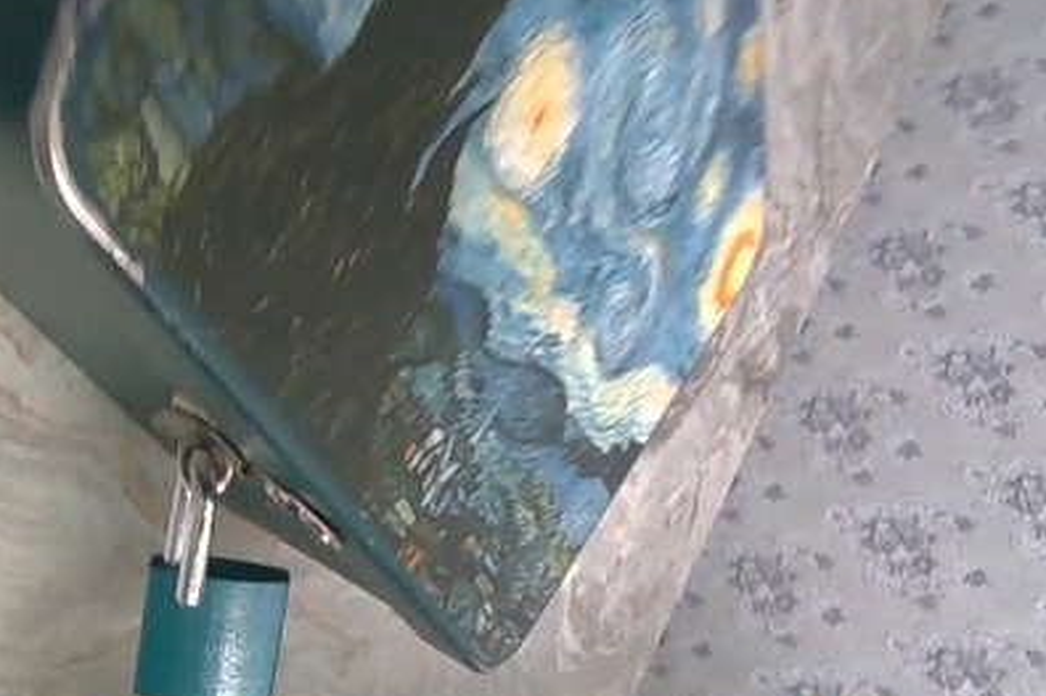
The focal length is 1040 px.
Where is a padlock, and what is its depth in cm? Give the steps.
Position in the image: (213, 628)
Edges: (152, 565), (288, 585)
Size in the image = sqrt((288 - 152)^2 + (585 - 565)^2) = 137 px
Physical size ≈ 2.4 cm
Distance from the camera = focal length * physical size / size in the image = 1040 * 2.4 / 137 = 18.2 cm
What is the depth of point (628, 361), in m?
0.212
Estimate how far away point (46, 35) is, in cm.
8.5
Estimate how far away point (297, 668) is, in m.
0.301
